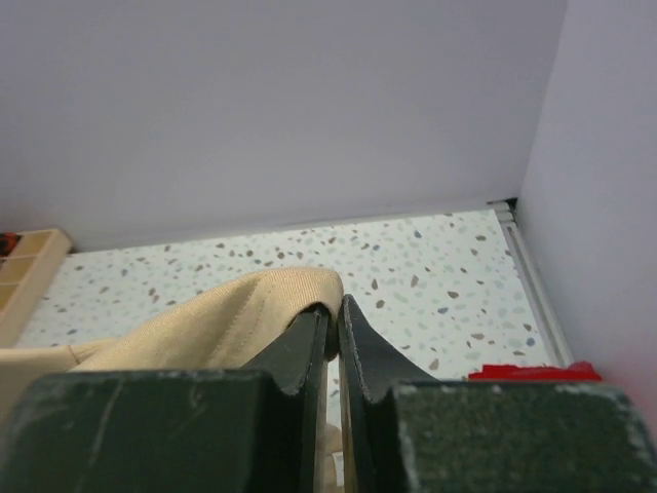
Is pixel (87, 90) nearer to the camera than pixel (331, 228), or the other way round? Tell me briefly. Pixel (87, 90), I think.
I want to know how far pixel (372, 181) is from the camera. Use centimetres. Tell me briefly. 83.1 cm or so.
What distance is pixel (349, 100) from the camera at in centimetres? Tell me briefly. 69.7 cm, roughly.
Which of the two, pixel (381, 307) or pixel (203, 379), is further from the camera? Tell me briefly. Farther: pixel (381, 307)
